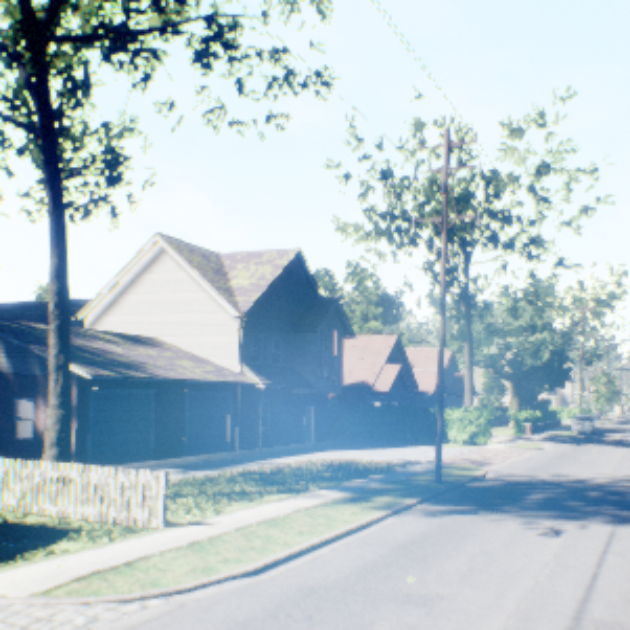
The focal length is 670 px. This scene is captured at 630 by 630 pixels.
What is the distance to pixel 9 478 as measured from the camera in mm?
16784

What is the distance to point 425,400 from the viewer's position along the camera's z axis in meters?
56.9

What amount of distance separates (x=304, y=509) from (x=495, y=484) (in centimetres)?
887

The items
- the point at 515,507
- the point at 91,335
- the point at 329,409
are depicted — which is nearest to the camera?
the point at 515,507

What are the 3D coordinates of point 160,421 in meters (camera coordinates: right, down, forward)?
(-6.49, 4.69, 29.32)

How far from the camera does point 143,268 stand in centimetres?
3811

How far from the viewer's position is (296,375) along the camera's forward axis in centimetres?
3828

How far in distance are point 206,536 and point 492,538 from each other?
237 inches

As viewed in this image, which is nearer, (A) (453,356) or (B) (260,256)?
(B) (260,256)

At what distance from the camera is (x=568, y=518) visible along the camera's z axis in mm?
16212

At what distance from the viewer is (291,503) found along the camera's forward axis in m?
17.7

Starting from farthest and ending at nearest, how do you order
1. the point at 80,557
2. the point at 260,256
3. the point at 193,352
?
the point at 260,256 > the point at 193,352 > the point at 80,557

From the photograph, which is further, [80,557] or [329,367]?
[329,367]

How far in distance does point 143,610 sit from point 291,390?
97.9ft

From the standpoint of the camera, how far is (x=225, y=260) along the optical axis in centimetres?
4101

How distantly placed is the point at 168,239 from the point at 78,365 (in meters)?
13.6

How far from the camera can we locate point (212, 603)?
31.1 feet

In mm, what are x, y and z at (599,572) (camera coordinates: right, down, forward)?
(5051, 4585, 11045)

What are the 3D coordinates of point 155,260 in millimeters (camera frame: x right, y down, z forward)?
(-8367, -2742, 37773)

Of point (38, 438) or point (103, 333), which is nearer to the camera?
point (38, 438)

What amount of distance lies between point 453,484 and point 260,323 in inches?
681

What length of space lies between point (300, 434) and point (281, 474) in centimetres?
1590

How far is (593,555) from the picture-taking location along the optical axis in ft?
40.2
